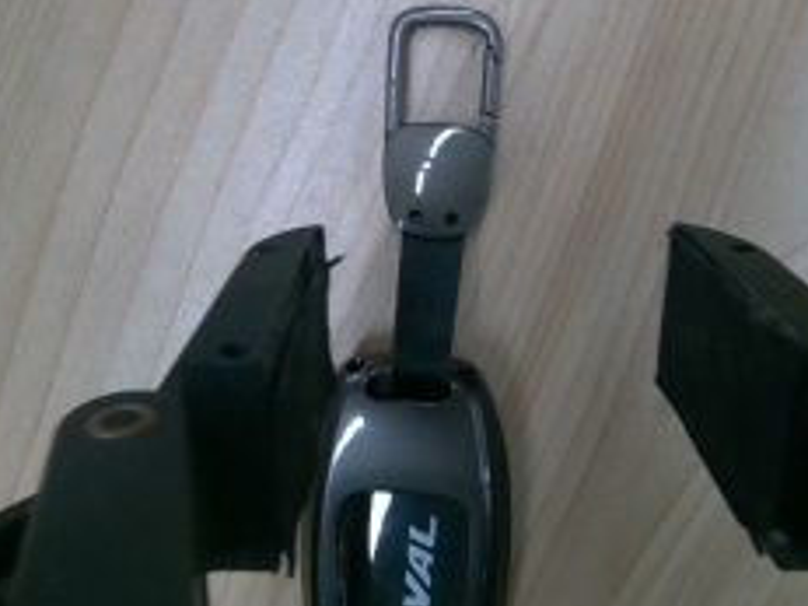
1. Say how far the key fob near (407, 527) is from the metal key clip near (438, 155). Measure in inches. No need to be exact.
Just about 3in.
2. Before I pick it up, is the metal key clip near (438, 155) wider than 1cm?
yes
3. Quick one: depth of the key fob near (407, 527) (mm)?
Depth: 142mm.
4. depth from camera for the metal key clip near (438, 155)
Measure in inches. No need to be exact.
Maybe 5in.
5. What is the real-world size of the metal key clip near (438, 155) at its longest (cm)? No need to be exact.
Best guess, 4cm.
